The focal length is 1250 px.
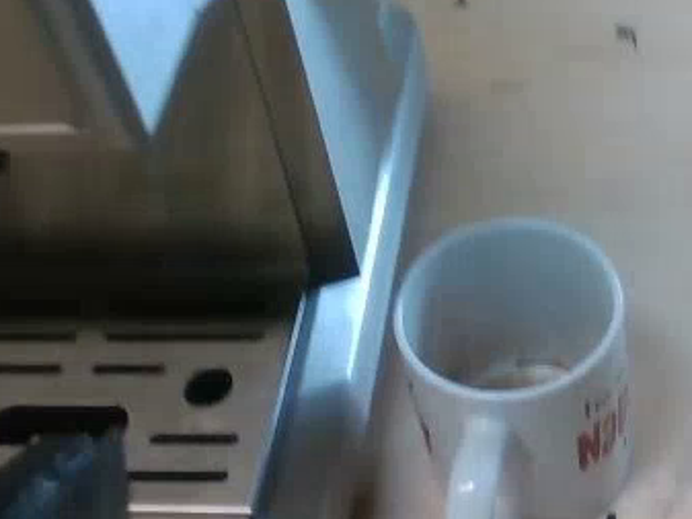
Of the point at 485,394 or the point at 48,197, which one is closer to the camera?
the point at 485,394

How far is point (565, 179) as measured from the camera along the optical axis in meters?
0.607

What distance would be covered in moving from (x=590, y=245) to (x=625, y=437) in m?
0.078

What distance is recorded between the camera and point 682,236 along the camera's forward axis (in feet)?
1.869

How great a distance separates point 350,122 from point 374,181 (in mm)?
42

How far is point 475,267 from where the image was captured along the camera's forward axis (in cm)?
47.1

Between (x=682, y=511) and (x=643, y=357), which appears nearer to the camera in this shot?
(x=682, y=511)

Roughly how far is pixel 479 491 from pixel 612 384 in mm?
64

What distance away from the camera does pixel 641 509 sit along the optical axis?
0.483 metres

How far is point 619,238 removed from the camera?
576 mm

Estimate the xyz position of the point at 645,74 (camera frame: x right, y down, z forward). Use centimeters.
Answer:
(15.7, -9.7, 64.6)

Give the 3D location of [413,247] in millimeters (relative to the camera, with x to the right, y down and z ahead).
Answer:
(32, -6, 596)

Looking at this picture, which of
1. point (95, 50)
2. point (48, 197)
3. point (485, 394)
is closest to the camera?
point (95, 50)

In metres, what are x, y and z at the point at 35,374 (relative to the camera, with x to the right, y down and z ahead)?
(-0.121, 0.045, 0.511)

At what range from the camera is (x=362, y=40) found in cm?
53.3

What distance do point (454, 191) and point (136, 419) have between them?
0.207 meters

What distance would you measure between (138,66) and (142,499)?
197 millimetres

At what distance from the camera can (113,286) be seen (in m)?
0.535

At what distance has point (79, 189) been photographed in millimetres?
506

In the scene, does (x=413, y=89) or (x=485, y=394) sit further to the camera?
(x=413, y=89)

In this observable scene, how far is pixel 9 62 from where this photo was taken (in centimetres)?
30.9

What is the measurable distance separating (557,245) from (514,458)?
83 millimetres

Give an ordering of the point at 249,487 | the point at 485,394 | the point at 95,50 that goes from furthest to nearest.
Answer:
the point at 249,487, the point at 485,394, the point at 95,50
